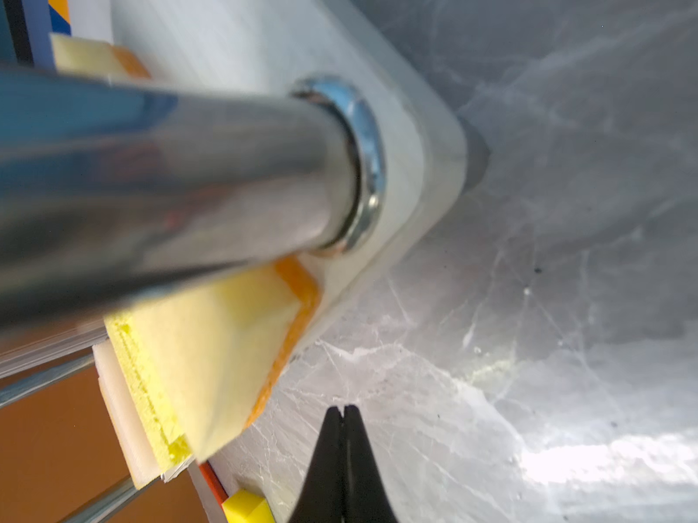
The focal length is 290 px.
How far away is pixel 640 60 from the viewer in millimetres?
69

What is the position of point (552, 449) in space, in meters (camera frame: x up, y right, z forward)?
(-0.062, 0.072, 0.106)

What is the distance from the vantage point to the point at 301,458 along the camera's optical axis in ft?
0.79

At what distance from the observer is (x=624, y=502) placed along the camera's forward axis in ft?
0.32

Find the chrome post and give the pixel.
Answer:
(137, 181)

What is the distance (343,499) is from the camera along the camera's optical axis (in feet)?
0.21

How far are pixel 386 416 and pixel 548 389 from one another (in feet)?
0.28

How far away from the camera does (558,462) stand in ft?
0.35

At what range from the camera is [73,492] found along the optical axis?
0.55m

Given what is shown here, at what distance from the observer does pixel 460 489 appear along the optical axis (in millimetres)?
140

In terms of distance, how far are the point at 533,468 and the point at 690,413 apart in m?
0.05

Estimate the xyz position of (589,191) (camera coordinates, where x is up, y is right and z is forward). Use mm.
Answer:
(18, 66, 81)

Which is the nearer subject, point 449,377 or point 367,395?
point 449,377

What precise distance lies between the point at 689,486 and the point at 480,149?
4.14 inches

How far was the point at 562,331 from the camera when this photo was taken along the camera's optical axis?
9.5cm

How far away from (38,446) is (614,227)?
0.88m

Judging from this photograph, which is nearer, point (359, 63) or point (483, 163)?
point (359, 63)

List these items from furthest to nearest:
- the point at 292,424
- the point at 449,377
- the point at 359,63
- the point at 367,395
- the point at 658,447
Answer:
the point at 292,424 > the point at 367,395 > the point at 449,377 > the point at 658,447 > the point at 359,63
